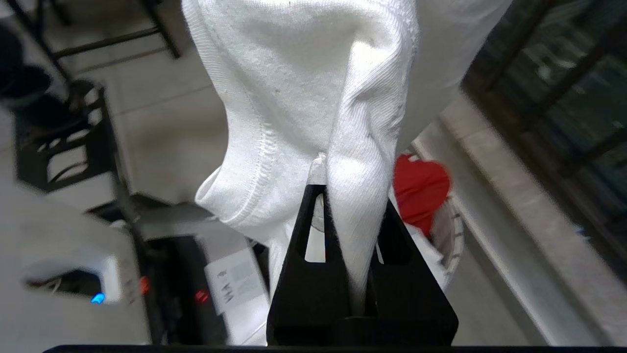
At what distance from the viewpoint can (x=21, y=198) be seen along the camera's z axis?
0.978ft

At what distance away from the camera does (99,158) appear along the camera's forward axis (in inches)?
22.46

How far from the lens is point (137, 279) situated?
0.497 metres

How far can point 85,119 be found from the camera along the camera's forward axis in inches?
23.37

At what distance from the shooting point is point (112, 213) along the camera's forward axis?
0.527 meters

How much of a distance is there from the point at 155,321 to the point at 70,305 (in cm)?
21.0

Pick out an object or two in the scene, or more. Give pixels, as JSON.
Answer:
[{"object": "ribbed collar", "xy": [362, 186]}]

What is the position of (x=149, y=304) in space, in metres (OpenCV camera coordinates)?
(-0.261, 0.206, 0.508)

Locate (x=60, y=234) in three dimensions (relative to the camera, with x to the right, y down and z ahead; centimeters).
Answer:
(-27.2, 6.3, 34.2)

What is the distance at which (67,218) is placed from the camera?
0.360m

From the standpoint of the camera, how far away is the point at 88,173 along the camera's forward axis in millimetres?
556

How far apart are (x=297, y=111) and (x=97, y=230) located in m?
0.414

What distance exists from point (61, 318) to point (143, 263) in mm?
229

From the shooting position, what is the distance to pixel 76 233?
369 mm
